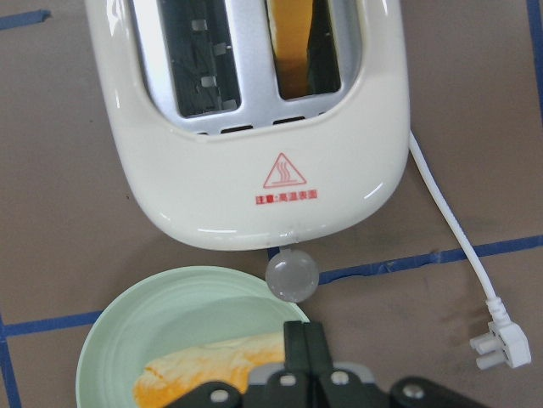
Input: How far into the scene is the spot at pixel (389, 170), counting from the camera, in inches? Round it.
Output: 6 inches
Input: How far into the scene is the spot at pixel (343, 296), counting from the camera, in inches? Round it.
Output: 13 inches
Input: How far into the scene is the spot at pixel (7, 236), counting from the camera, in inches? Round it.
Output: 12 inches
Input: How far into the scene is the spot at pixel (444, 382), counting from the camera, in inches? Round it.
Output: 13 inches
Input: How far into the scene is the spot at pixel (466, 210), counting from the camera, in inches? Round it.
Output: 12 inches
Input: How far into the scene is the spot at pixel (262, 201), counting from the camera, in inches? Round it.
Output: 6 inches
